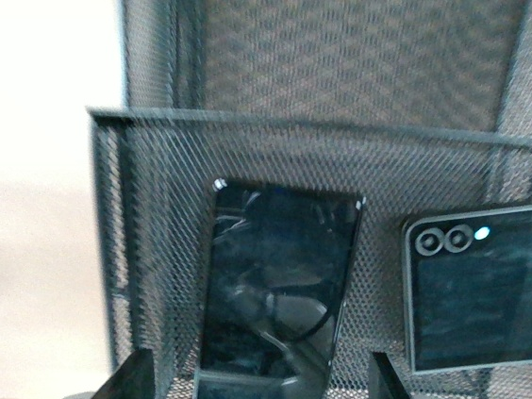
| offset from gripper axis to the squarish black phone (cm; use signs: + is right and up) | [+10.5, +2.9] |
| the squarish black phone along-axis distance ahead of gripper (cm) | 1.4 |
